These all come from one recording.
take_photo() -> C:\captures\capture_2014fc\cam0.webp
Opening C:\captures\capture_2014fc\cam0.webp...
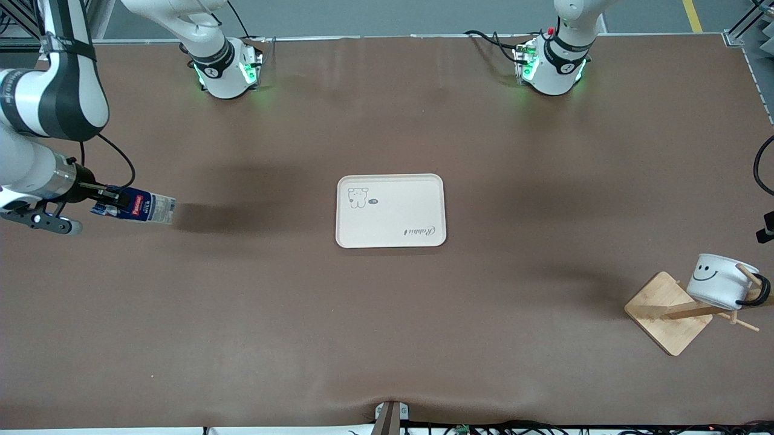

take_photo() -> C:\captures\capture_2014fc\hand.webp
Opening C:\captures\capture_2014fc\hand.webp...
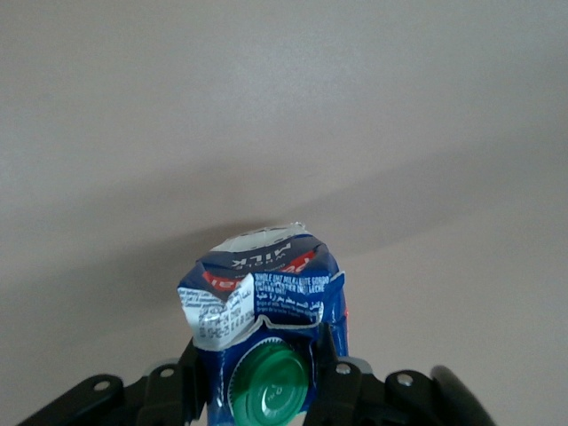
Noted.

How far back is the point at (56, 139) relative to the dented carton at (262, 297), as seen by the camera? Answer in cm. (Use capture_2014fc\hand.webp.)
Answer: Something like 21.2 cm.
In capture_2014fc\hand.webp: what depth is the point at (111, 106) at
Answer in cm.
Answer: Its depth is about 34.2 cm.
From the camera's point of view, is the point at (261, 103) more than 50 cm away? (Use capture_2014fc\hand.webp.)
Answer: no
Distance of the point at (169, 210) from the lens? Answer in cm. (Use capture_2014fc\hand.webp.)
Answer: I'd estimate 37.5 cm.
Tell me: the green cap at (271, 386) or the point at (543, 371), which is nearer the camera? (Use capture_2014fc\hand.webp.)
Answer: the green cap at (271, 386)
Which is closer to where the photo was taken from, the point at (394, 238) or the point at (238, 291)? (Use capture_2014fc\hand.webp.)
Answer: The point at (238, 291) is closer to the camera.
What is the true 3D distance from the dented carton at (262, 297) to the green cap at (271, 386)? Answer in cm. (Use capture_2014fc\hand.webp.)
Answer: approx 3.2 cm
